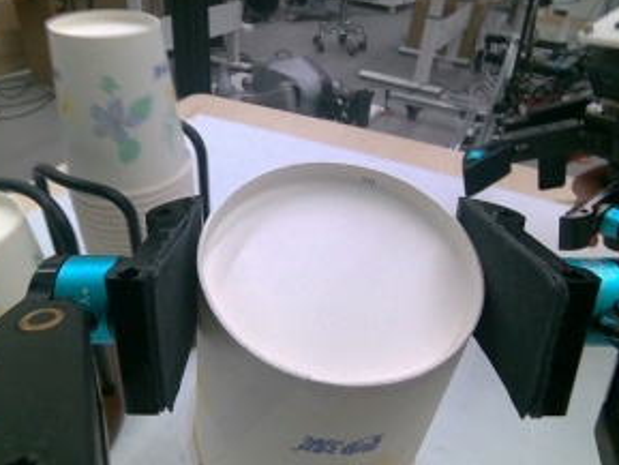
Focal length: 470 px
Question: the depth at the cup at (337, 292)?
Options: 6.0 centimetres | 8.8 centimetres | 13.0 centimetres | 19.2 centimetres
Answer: 8.8 centimetres

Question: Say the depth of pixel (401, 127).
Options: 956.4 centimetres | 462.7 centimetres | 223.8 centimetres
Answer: 223.8 centimetres

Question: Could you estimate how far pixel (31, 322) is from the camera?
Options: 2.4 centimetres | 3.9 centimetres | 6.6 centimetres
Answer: 6.6 centimetres

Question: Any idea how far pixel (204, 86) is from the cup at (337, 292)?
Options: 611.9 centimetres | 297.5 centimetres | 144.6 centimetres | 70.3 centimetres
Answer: 144.6 centimetres

